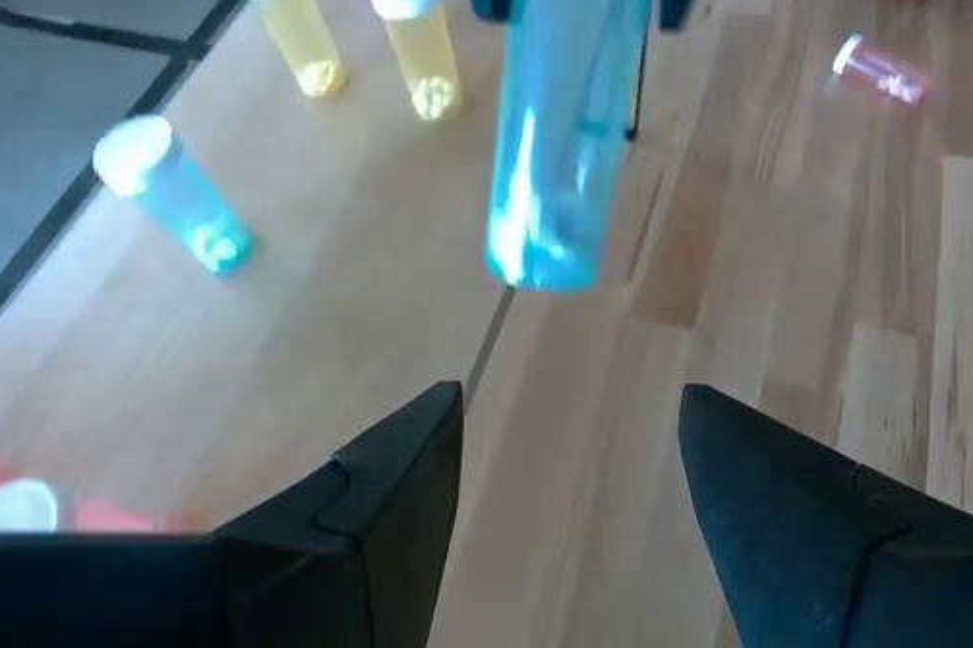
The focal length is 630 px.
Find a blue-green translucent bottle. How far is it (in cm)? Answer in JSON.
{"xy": [146, 167], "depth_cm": 19.8}
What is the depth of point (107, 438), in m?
0.220
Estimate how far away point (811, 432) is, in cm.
33.7
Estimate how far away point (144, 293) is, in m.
0.249
